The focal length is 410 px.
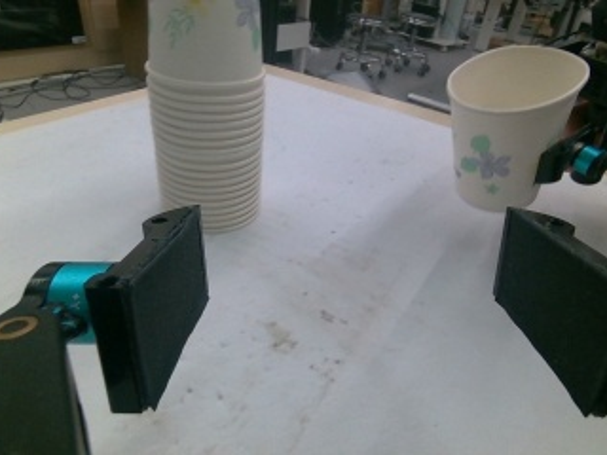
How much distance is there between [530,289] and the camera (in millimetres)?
91

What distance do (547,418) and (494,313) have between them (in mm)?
67

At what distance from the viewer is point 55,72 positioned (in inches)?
93.64

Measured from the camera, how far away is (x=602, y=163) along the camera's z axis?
8.72 inches

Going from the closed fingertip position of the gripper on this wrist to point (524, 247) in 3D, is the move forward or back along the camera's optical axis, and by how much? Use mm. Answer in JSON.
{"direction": "back", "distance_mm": 19}

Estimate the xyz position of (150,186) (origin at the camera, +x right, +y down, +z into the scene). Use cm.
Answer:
(-12.0, -3.2, 32.8)

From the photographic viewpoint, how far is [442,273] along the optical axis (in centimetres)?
27.6

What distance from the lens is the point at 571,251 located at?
7.8 cm

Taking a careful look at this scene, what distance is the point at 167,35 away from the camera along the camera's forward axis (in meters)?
0.220

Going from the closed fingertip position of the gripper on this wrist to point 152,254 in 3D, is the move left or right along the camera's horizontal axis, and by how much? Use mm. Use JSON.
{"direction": "left", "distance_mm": 42}

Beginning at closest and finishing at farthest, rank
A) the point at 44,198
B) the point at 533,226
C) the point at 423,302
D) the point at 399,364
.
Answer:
the point at 533,226
the point at 399,364
the point at 423,302
the point at 44,198

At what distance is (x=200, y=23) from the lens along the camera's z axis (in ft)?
0.705

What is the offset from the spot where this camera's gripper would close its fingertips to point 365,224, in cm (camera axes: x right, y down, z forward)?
(3.4, -0.9, 20.1)

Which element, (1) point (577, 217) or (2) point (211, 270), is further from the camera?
(1) point (577, 217)

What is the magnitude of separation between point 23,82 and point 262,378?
2665mm

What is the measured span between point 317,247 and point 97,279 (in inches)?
8.67

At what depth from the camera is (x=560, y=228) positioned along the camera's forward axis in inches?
3.51

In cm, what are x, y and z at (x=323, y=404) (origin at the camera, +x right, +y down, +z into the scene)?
(0.9, 8.1, 18.8)

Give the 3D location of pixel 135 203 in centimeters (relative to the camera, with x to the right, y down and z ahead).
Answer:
(-12.3, -1.7, 30.6)

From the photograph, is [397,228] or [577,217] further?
[577,217]

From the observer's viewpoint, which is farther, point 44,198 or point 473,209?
point 473,209

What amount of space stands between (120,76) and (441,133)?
2478 mm

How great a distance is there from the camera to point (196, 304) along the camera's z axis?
9.8 centimetres

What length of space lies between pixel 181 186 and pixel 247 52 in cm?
9.3

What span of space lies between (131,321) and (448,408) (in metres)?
0.172

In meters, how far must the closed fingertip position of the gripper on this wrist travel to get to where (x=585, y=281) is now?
0.056

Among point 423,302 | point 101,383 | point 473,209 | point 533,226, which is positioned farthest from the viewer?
point 473,209
